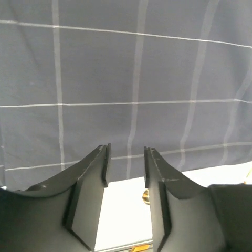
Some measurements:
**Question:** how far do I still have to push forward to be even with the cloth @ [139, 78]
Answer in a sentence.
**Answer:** The approach-axis offset between the TCP and the cloth @ [139, 78] is 14.6 cm.

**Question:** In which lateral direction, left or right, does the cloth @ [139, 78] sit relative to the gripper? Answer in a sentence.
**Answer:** To grasp the cloth @ [139, 78], the jaws have to slide right.

